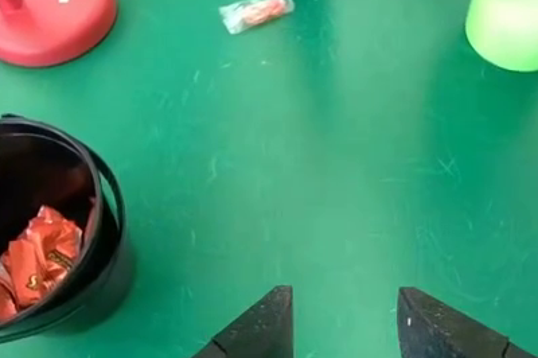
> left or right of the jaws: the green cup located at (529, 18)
right
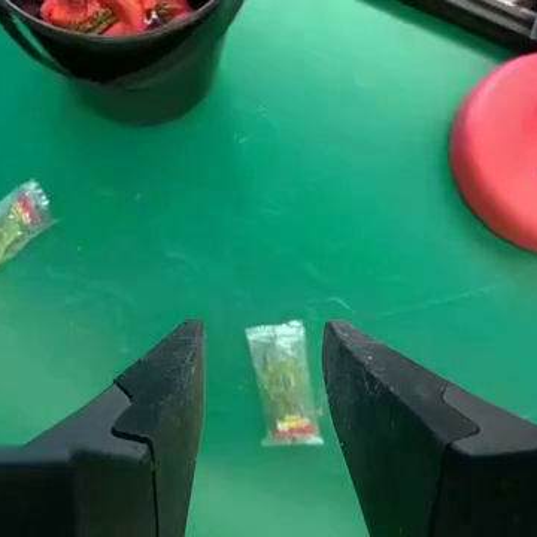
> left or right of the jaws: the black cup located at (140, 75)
left
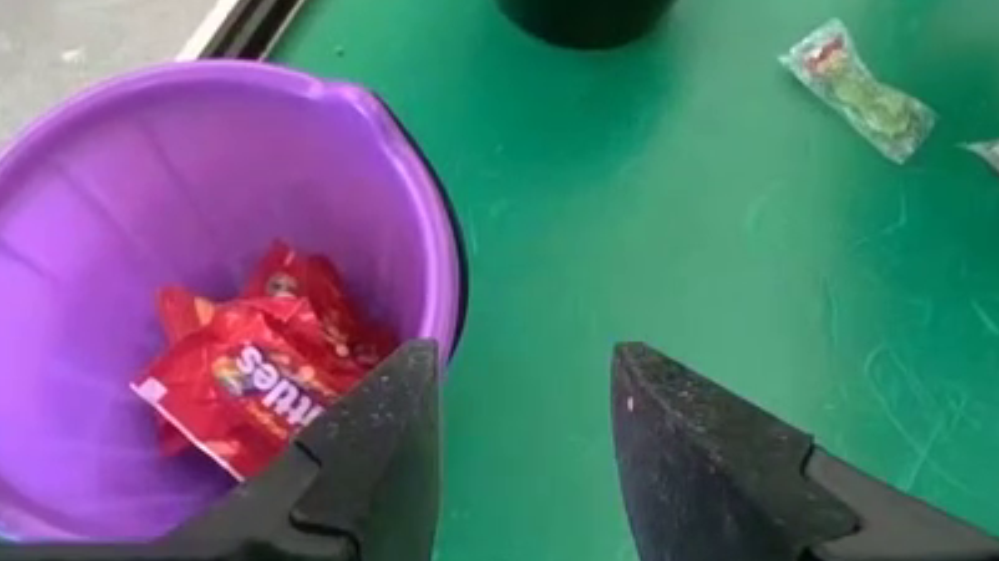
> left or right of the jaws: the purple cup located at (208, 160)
left
